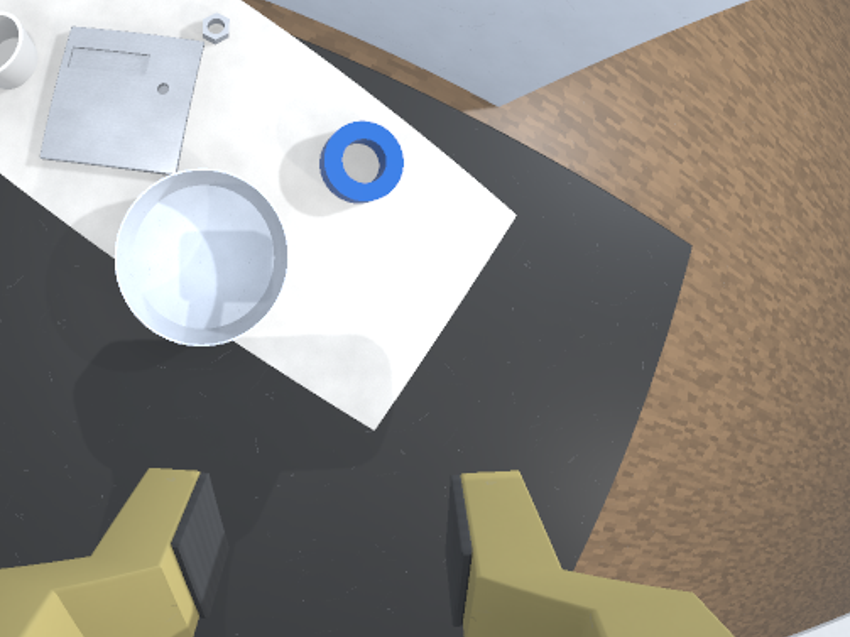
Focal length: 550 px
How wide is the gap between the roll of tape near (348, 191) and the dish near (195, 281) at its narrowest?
about 5 cm
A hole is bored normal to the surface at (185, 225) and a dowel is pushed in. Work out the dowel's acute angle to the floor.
about 90°
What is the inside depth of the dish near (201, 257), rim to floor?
about 3 cm
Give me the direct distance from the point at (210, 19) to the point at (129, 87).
about 8 cm
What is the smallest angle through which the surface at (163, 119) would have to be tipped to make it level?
about 0°
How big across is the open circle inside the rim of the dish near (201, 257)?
about 11 cm
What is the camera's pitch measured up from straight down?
about 22°
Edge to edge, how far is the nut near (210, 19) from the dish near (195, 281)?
about 10 cm
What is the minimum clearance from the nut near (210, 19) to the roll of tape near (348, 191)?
about 11 cm
